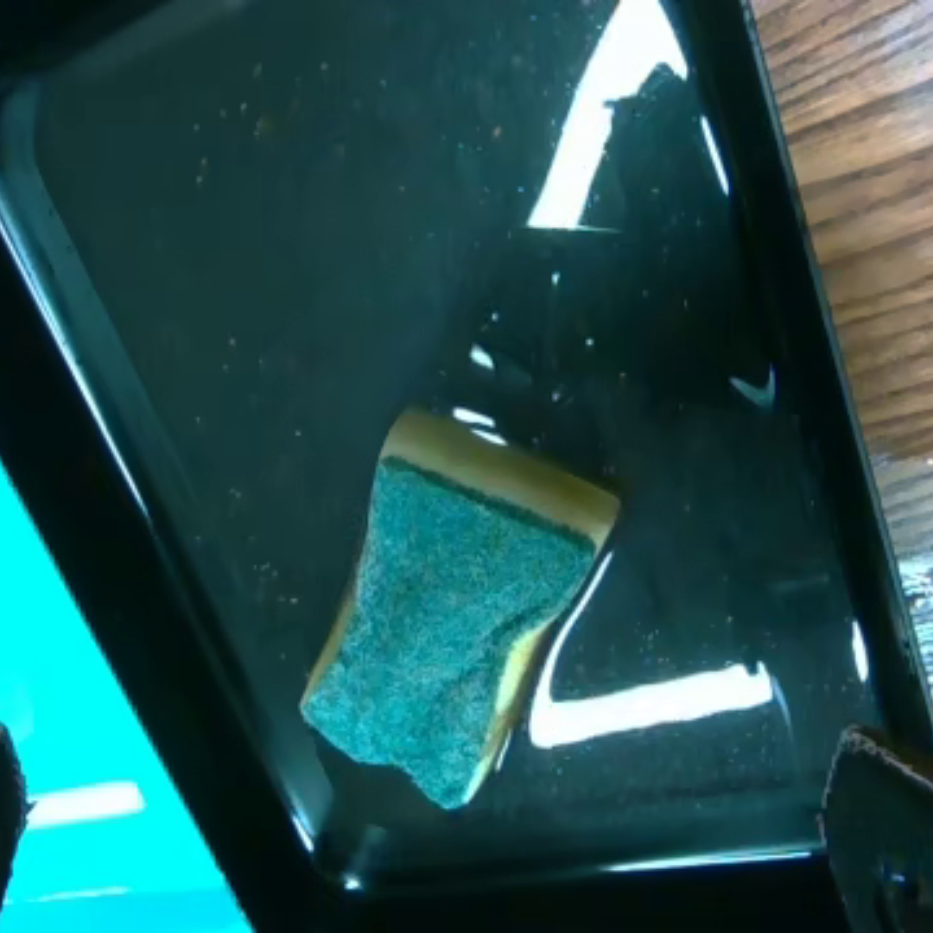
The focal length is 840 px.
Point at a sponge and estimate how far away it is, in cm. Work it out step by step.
Position in the image: (454, 623)
Edge pixels: (357, 570), (538, 653)
Apparent size = √((538 - 357)² + (653 - 570)²) = 199 px
Actual size ≈ 4.9 cm
Distance = focal length × actual size / apparent size = 840 × 4.9 / 199 = 20.7 cm
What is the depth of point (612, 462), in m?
0.205
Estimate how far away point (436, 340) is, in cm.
20.6
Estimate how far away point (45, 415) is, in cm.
22.1
